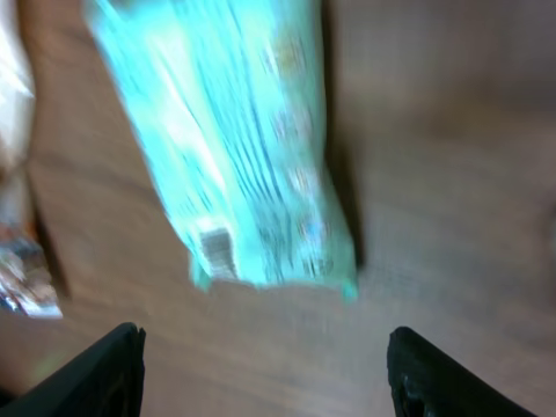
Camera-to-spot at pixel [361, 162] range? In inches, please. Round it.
about 6 in
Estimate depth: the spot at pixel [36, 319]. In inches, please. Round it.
about 11 in
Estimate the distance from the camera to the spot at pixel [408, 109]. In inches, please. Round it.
about 5 in
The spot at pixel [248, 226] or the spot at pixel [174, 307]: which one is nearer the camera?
the spot at pixel [248, 226]
